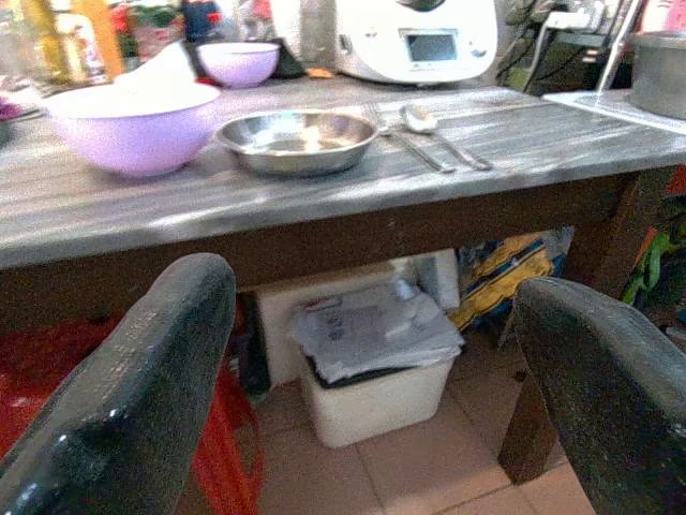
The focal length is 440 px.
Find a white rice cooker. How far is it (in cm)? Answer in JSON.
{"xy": [405, 42], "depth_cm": 75.2}
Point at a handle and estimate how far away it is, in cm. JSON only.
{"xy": [434, 163], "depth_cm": 43.3}
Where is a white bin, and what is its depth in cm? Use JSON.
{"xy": [351, 413], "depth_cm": 90.2}
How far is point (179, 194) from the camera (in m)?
0.367
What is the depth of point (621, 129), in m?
0.565
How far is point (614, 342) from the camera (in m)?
0.068
